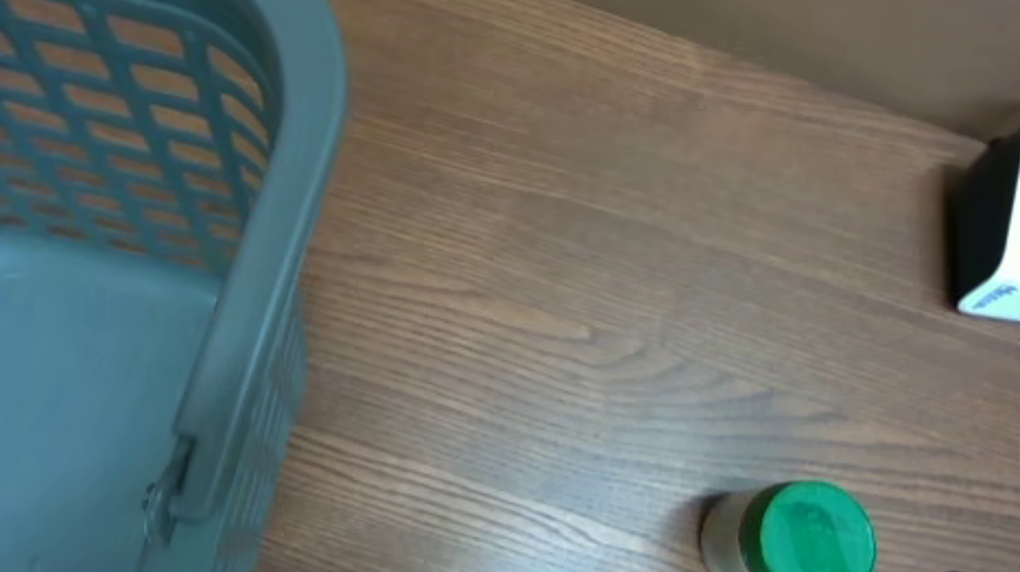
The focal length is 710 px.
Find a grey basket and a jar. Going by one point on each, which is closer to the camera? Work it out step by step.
Grey basket: pixel (20, 284), depth ~ 41.9 cm
Jar: pixel (787, 531), depth ~ 37.5 cm
Compare the depths: 37.5 < 41.9
Closer: jar
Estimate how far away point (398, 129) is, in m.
0.505
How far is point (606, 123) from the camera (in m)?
0.524
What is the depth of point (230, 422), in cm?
16.7
